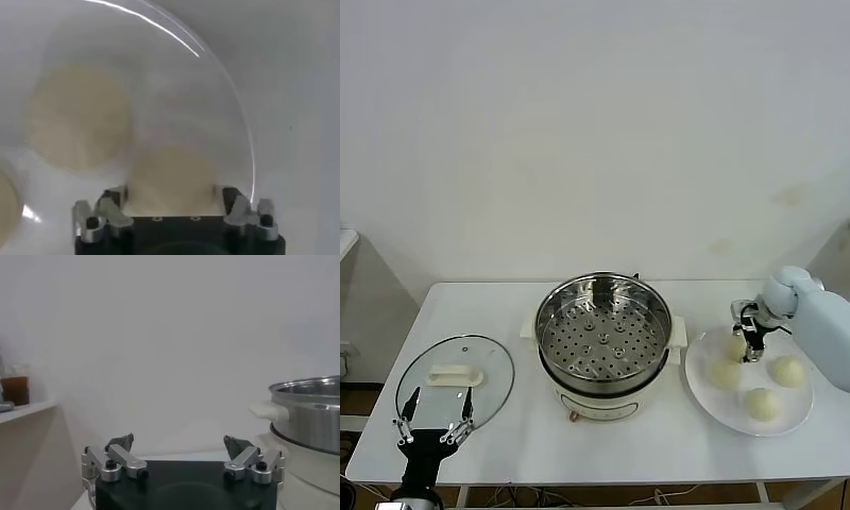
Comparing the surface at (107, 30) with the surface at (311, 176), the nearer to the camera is the surface at (107, 30).
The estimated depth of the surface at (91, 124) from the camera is 22.8 cm.
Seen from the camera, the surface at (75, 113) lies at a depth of 23.3 cm.
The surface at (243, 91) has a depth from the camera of 25.2 cm.
